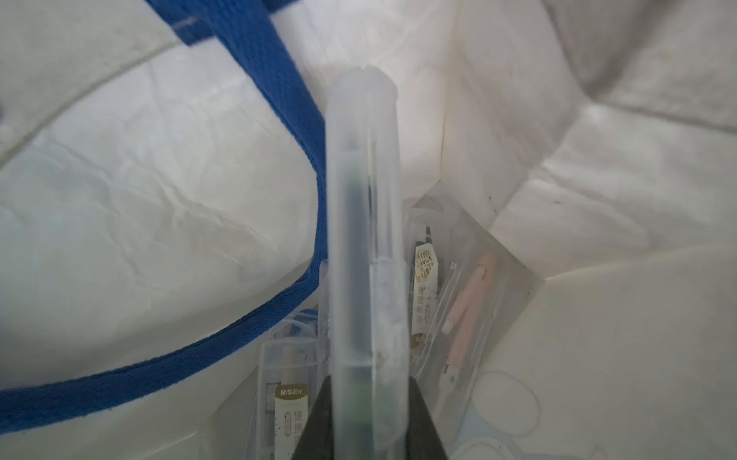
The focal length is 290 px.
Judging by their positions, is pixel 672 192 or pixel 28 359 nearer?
pixel 672 192

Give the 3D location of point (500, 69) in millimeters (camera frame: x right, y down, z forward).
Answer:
(40, -46, 88)

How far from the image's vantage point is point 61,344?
11.2cm

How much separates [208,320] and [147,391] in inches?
1.68

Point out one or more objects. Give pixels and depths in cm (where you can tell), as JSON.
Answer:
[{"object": "bag", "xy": [125, 192], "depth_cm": 11.3}, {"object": "frosted clear compass set case", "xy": [364, 236]}]

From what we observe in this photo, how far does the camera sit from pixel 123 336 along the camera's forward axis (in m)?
0.132

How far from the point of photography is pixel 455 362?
22.6 centimetres

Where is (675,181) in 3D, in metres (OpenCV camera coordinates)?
(0.075, -0.011, 0.071)

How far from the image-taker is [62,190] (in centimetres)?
9.8

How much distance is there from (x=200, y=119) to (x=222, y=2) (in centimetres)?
4.2

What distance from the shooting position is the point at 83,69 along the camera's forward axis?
0.083m

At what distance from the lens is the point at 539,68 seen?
0.072 meters

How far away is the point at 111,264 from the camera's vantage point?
117 millimetres

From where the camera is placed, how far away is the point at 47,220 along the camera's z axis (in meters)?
0.097

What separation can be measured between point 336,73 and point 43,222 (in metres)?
0.108

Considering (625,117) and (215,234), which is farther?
(215,234)

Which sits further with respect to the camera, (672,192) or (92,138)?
(92,138)
